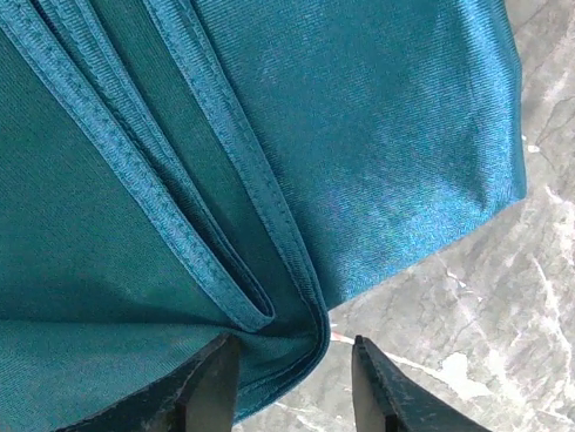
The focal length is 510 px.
How deep is the cloth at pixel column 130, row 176 relative to the fingertips, in the gripper's pointing direction? Roughly is fine.
=> 2 centimeters
sideways offset the cloth vs gripper
Roughly is fine.
=> left: 4 centimeters
